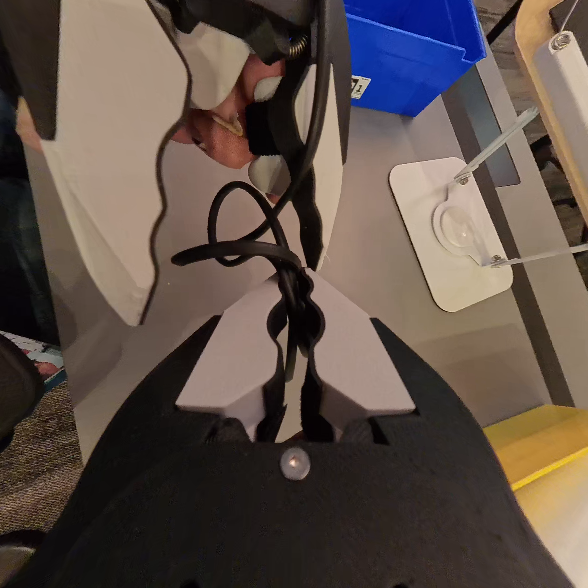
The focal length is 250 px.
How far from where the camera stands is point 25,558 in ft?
2.12

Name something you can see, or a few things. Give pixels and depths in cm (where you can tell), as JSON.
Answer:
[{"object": "blue bin", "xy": [413, 63], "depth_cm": 30.0}, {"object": "cable", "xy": [242, 248]}]

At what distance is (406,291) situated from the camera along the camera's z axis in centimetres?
33.2

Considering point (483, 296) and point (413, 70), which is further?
point (483, 296)

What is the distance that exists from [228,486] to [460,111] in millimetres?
605

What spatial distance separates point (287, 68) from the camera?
4.02 inches

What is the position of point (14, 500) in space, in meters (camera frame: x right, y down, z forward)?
(-0.774, 0.572, 0.684)

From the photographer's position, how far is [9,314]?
227mm

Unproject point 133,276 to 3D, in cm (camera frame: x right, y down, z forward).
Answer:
(-4.9, -0.5, 7.6)

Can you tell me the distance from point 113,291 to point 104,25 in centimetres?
6.6

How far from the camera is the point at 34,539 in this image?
2.194 feet

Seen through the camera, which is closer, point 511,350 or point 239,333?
point 239,333

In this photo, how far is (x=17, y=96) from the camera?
0.928 feet

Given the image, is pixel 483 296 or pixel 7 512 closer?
pixel 483 296

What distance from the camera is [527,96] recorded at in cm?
175.0

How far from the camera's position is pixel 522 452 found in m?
0.25

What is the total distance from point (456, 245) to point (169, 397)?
41.0 cm

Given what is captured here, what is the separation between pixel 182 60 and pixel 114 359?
0.790 feet
